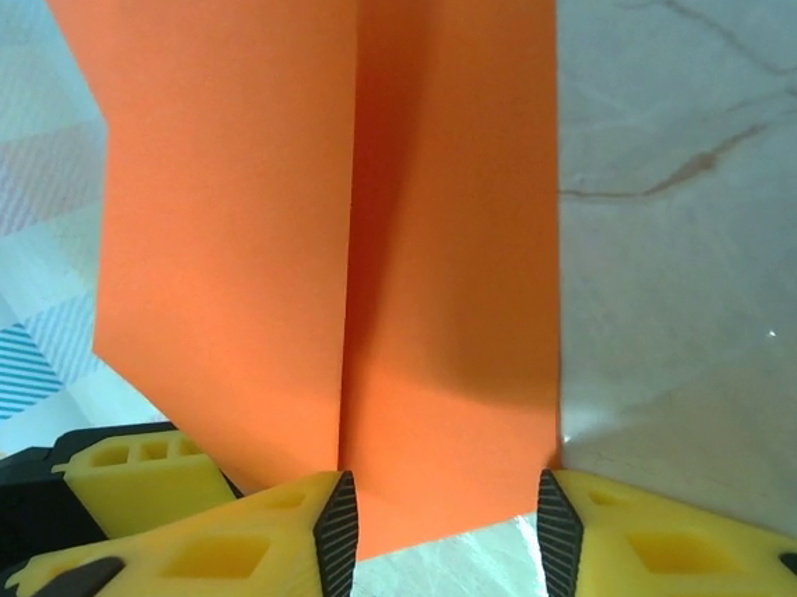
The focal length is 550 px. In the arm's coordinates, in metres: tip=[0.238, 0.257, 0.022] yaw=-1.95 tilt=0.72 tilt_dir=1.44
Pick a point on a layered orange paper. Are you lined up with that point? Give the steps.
Layered orange paper: at (328, 279)
Going straight down, the gripper lands at: (490, 450)
Error right in the picture ≈ -0.033 m
Error up in the picture ≈ 0.028 m
Picture right, in the arm's axes = (cos(yaw), sin(yaw)) = (cos(-1.95), sin(-1.95)) = (-0.370, -0.929)
Picture up, in the arm's axes = (-sin(yaw), cos(yaw)) = (0.929, -0.370)
Move = error right × picture right + error up × picture up = -0.033 × (-0.370, -0.929) + 0.028 × (0.929, -0.370) = (0.038, 0.020) m
Target = tip + move = (0.238, 0.257) + (0.038, 0.020) = (0.276, 0.277) m
Distance to move = √(0.038² + 0.020²) = 0.043 m
Lined up (within 0.02 m)? 0.043 ≥ 0.02, so no
